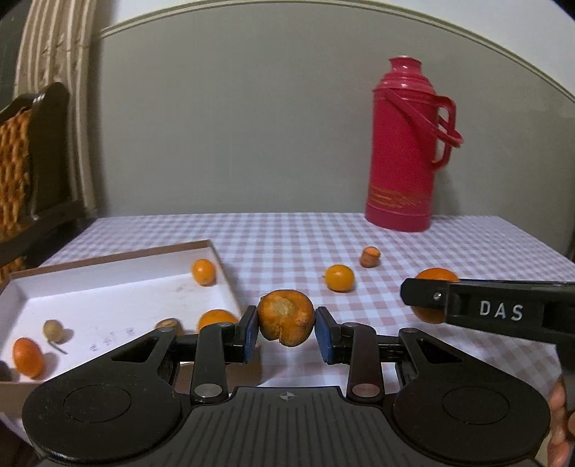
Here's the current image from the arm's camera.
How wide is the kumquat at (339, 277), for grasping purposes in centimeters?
4
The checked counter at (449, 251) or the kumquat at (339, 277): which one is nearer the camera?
kumquat
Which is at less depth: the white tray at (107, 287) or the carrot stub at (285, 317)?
carrot stub
